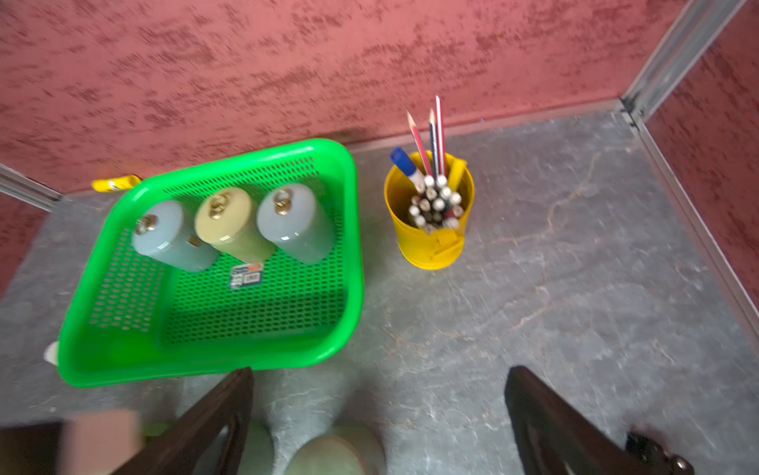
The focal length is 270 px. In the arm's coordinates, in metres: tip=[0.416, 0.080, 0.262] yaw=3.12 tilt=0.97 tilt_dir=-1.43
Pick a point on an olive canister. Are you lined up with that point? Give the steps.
Olive canister: pixel (225, 218)
Spot straight below the gripper: (422, 386)
Gap right in the picture ≈ -0.233 m
Gap up in the picture ≈ 0.175 m
Picture right, in the arm's axes = (cos(yaw), sin(yaw)) = (cos(3.12), sin(3.12)) = (-1.000, 0.022)
Picture up, in the arm's axes = (-sin(yaw), cos(yaw)) = (-0.022, -1.000)
Move = gap right * picture right + gap up * picture up = -0.233 * (-1.000, 0.022) + 0.175 * (-0.022, -1.000) = (0.229, -0.180) m
Goal = tip + move = (0.416, 0.080) + (0.229, -0.180) = (0.645, -0.100) m
Length of the move = sqrt(0.229^2 + (-0.180)^2) = 0.291 m
Lined up (within 0.02 m)? 0.291 >= 0.02, so no
